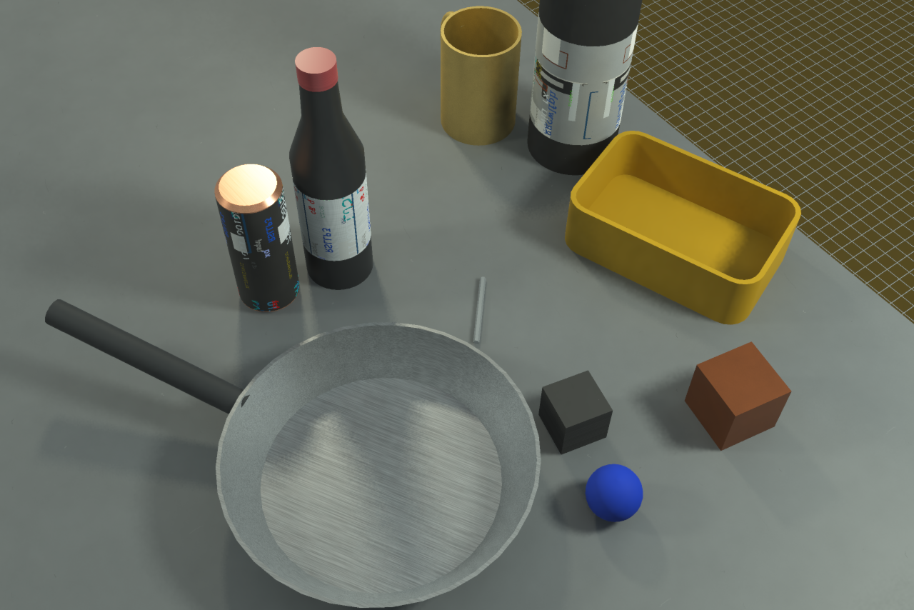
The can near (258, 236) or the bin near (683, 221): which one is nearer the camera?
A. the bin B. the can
B
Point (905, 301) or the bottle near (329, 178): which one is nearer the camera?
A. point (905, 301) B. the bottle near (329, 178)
B
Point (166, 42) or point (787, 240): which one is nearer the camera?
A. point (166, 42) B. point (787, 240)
B
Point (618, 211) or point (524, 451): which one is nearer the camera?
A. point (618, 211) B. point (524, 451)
B
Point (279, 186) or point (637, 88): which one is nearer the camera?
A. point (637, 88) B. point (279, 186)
B
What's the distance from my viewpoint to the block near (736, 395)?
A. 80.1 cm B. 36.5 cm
A
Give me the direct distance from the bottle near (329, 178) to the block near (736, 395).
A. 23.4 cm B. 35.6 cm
B
